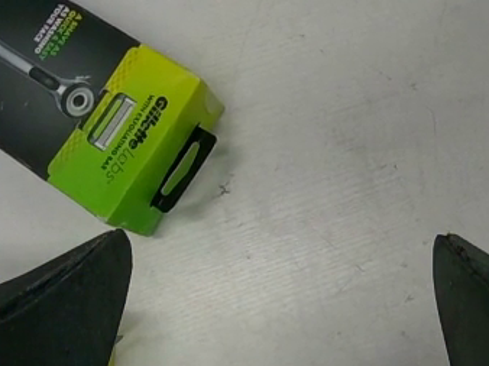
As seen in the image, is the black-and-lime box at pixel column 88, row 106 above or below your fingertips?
above
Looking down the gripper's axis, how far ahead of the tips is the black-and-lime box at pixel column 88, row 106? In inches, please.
6.1 inches
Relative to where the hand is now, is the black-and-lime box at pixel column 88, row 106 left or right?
left
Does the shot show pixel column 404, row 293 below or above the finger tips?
below
